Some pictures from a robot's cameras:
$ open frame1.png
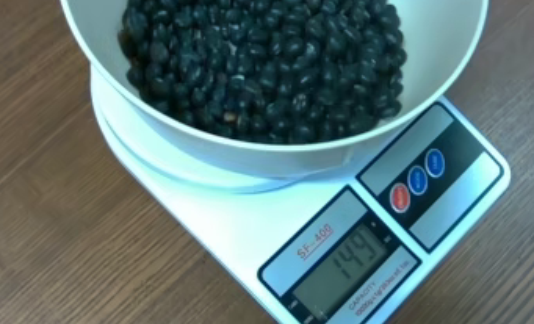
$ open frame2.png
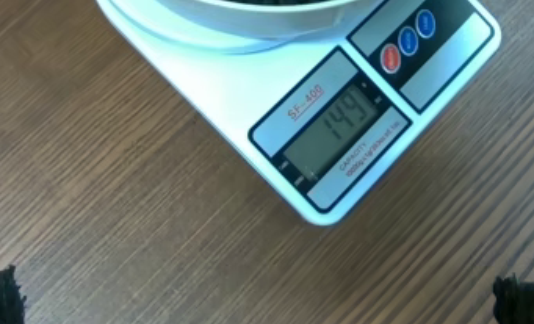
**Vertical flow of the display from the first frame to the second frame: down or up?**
up

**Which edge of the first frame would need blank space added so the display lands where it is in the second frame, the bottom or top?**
bottom

